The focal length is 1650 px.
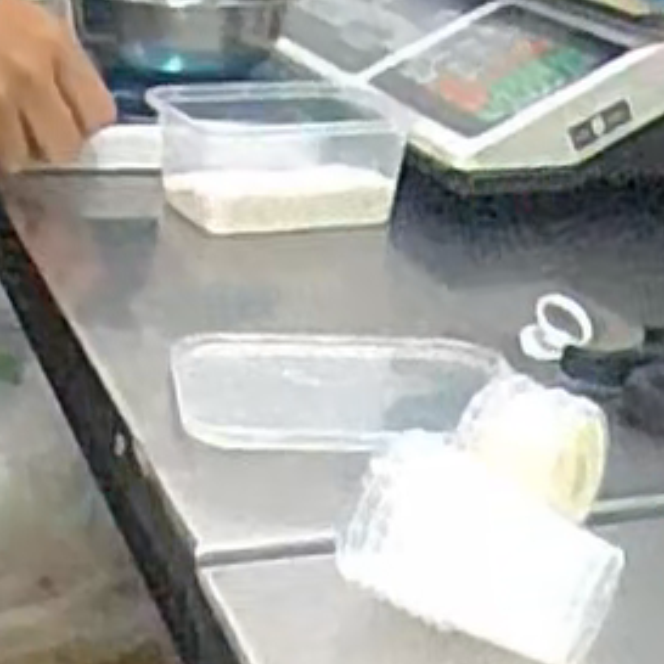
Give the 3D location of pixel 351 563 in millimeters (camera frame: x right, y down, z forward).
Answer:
(4, 54, 398)

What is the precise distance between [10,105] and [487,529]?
37.5cm

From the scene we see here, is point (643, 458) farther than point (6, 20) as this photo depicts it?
No

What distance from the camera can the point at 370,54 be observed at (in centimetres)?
88.6

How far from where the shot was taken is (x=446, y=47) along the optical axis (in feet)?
2.711

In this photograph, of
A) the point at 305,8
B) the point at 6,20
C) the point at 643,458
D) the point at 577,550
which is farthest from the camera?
the point at 305,8

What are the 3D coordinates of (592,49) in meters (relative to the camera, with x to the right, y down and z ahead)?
(0.120, -0.130, 0.755)

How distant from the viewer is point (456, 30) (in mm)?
829

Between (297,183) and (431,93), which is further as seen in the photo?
(431,93)

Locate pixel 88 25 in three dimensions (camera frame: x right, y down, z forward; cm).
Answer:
(-11.6, -14.5, 77.2)

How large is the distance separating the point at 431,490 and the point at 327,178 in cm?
33.3

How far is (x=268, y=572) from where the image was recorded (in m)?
0.413

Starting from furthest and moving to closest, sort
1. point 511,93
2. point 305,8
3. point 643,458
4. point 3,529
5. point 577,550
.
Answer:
1. point 3,529
2. point 305,8
3. point 511,93
4. point 643,458
5. point 577,550

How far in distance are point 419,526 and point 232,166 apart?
34.7cm

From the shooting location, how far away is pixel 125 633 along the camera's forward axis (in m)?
1.239

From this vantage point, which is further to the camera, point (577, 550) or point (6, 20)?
point (6, 20)

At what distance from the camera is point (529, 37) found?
0.799 meters

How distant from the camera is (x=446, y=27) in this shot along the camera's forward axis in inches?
32.71

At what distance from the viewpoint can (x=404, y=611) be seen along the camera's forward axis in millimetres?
396

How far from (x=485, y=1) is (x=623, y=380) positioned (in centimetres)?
36.0

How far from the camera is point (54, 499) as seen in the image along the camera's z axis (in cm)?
122.5

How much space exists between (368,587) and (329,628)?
0.014m

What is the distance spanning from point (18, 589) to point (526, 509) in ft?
2.994
